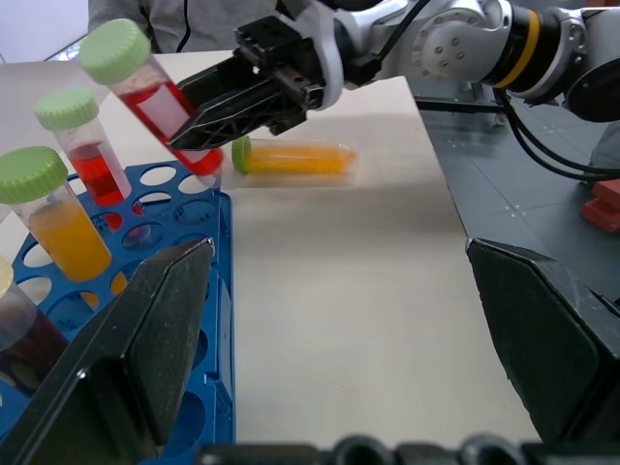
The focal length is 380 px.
Prompt: What is the depth value of the spot at pixel (510, 111) (centimetres)?
Response: about 30.9 centimeters

Prompt: Which has the lower depth value, the spot at pixel (507, 72) or the spot at pixel (556, 299)?
Response: the spot at pixel (556, 299)

Prompt: Compute the depth of the spot at pixel (317, 97) in camera coordinates. I need it in centimetres.
Response: about 23.3 centimeters

Prompt: Would you say the spot at pixel (216, 24) sits under 30 centimeters away from the camera? Answer yes or no.
Response: no

Prompt: Ranking the spot at pixel (485, 276) and the spot at pixel (25, 255) by distance from the camera, which comes out farther?
Response: the spot at pixel (25, 255)

